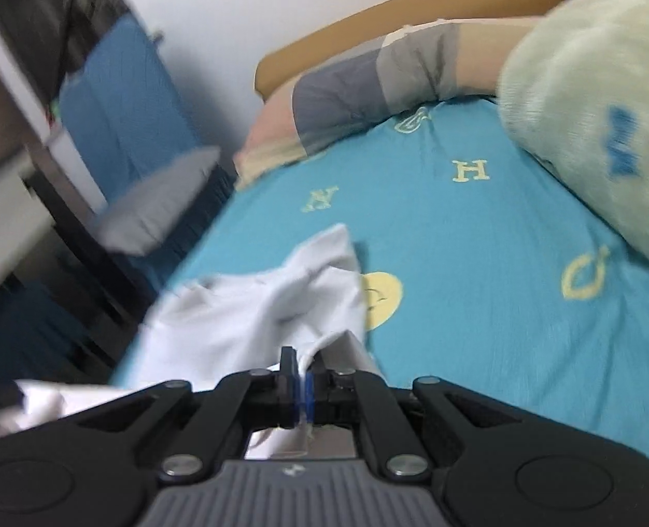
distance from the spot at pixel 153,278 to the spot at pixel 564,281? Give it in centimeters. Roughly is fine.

A straight line from the spot at pixel 153,278 to the spot at pixel 564,281 would be 87 cm long.

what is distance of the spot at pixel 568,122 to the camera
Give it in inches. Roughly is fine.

From the viewpoint of this photo, the spot at pixel 568,122 is 10 in away.

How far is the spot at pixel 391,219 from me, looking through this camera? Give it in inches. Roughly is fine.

In camera coordinates, the spot at pixel 391,219 has a depth of 16 in.

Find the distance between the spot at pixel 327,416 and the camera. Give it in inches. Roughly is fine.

The spot at pixel 327,416 lies at roughly 4 in from the camera.

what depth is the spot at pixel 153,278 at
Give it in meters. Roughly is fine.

The spot at pixel 153,278 has a depth from the camera of 0.88 m.

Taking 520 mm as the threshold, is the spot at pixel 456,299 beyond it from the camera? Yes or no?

No.

